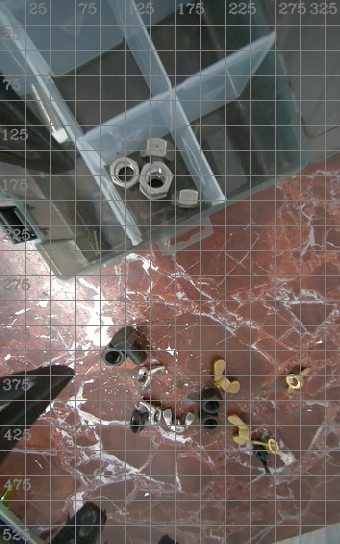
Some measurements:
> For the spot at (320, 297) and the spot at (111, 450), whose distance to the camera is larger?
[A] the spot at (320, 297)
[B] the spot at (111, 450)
[B]
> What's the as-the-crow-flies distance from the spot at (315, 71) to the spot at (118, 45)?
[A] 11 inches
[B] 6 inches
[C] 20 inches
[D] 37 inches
[B]
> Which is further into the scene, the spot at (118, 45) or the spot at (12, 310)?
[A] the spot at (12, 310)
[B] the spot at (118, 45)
[A]
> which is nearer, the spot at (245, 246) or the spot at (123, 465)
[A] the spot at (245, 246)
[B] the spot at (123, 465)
[A]
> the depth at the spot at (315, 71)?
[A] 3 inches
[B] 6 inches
[B]
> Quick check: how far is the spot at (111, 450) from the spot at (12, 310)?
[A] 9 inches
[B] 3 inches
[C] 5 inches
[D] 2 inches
[A]
